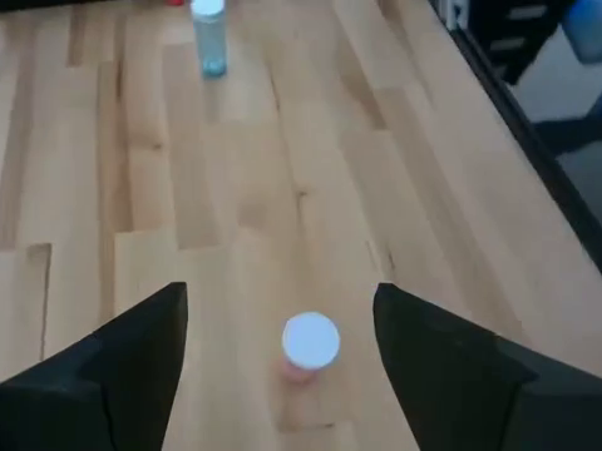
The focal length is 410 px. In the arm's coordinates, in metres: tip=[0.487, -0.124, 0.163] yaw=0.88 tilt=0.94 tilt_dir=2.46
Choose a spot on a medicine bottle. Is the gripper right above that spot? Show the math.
Medicine bottle: pixel (312, 345)
Where the gripper would land: (264, 406)
Gap right in the image ~ 0.020 m
Gap up in the image ~ 0.015 m
Image right, in the arm's axes = (cos(yaw), sin(yaw)) = (cos(0.88), sin(0.88)) = (0.637, 0.771)
Image up, in the arm's axes = (-sin(yaw), cos(yaw)) = (-0.771, 0.637)
Move = gap right * image right + gap up * image up = 0.020 * (0.637, 0.771) + 0.015 * (-0.771, 0.637) = (0.001, 0.025) m
Target = tip + move = (0.487, -0.124) + (0.001, 0.025) = (0.488, -0.099) m
Length of the move = sqrt(0.001**2 + 0.025**2) = 0.025 m
Lined up (within 0.02 m)? 0.025 >= 0.02, so no
